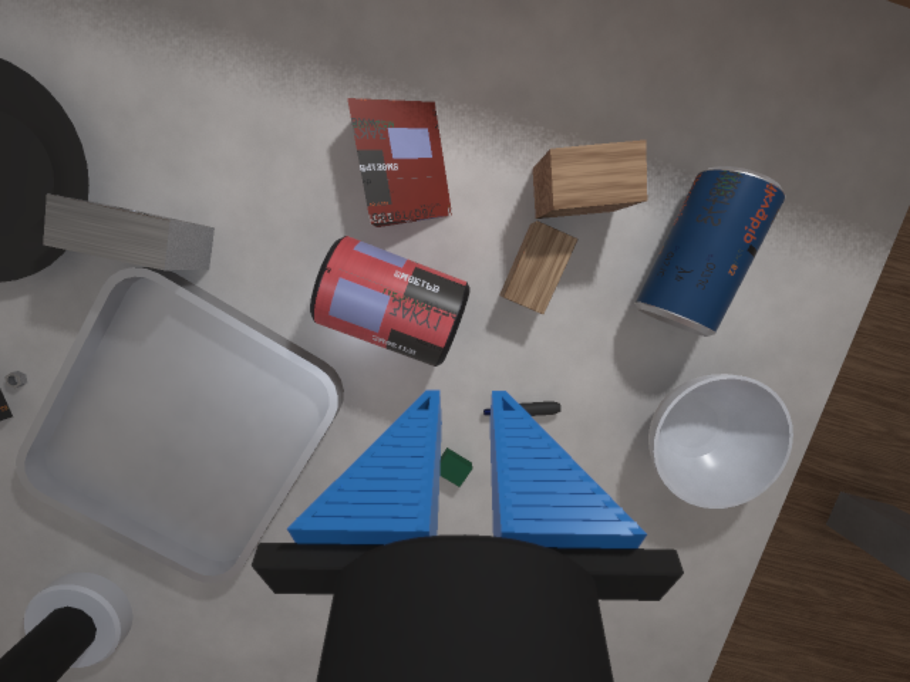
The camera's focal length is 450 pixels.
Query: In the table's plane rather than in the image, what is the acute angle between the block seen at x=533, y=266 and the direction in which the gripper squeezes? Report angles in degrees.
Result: 67
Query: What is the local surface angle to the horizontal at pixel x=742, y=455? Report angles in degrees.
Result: 55
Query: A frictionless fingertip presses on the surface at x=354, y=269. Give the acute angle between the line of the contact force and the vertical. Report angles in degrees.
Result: 28
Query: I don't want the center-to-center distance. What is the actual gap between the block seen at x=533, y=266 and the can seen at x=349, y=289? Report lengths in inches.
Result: 1
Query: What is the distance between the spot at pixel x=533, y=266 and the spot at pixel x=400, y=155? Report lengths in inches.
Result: 6
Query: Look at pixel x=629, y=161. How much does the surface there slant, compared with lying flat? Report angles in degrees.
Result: 0
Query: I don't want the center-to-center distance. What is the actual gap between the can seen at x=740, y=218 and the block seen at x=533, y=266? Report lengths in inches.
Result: 3
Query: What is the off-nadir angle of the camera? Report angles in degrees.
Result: 10
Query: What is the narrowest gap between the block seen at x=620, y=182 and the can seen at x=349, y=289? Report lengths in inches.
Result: 3
